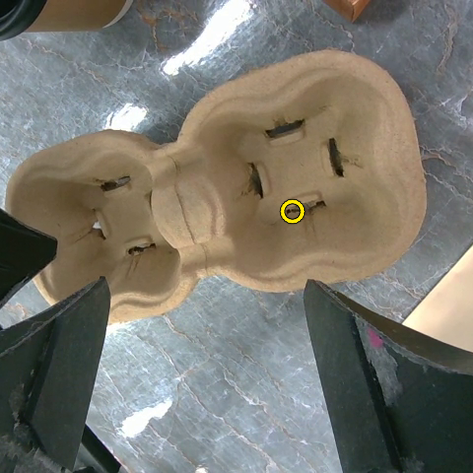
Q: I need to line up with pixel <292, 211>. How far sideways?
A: Something like 5.0 cm right.
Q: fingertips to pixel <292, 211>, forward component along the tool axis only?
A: 7.8 cm along the approach axis.
